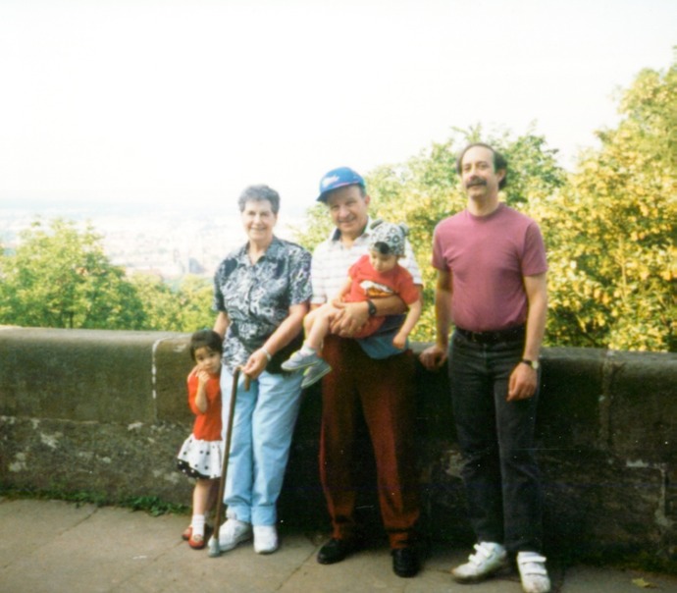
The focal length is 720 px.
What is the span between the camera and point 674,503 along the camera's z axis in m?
3.04

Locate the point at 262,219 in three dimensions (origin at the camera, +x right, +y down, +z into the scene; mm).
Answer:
(-361, -366, 3434)

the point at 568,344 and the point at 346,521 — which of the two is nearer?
the point at 346,521

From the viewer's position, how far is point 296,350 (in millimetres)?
3471

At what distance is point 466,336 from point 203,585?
152 cm

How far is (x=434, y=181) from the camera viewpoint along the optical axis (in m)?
32.1

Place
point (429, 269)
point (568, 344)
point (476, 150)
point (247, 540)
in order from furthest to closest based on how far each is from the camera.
point (429, 269), point (568, 344), point (247, 540), point (476, 150)

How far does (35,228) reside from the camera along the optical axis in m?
38.0

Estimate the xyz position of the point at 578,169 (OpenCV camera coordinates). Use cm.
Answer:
(477, -253, 1438)

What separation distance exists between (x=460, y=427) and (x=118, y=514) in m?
1.94

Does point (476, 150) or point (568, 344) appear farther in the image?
point (568, 344)

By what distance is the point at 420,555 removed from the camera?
3.28m

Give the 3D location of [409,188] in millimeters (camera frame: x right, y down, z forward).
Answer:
(3015, -4554, 30641)

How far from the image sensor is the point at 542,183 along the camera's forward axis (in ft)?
81.9

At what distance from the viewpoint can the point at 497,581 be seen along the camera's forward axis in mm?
3008

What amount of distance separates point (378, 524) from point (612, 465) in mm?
1130

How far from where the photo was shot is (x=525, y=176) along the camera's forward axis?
28.6 m

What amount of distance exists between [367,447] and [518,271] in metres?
1.20

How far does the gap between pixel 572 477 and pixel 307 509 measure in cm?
131

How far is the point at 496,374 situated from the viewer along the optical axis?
9.66 feet

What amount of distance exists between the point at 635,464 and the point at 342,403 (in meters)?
1.28

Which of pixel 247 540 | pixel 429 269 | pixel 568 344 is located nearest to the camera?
pixel 247 540

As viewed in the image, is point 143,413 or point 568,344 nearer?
point 143,413
